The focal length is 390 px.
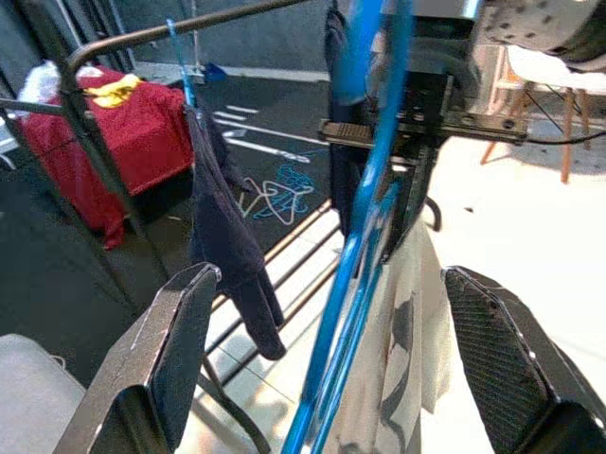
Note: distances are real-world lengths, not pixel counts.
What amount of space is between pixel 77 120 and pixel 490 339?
0.63 m

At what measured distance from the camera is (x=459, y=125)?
0.19m

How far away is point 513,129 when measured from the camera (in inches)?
6.90

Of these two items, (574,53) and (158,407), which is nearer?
(158,407)

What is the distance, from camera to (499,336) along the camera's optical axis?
8.1 cm

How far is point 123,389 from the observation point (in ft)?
0.21

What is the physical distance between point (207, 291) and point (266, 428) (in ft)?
3.02

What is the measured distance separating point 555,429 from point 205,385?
0.88 m

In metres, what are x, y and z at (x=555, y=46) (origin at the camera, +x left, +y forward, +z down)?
(-0.161, 0.246, -0.114)

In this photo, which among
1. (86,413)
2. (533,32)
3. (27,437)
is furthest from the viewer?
(27,437)

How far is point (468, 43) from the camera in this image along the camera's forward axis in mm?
178

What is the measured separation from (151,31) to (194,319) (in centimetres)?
63.9

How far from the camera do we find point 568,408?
6.4 centimetres

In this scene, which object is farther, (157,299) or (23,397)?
(23,397)

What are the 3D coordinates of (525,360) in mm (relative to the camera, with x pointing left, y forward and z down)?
(-42, 72, 26)

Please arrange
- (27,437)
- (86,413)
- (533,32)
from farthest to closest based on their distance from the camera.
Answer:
(27,437)
(533,32)
(86,413)

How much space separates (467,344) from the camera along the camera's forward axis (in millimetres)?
93

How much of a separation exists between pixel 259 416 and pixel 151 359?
0.95m

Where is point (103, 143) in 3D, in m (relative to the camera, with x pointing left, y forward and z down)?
(0.307, 0.584, -0.124)

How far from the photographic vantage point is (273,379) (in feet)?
3.16

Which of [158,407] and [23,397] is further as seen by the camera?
[23,397]

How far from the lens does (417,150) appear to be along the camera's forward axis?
7.77 inches
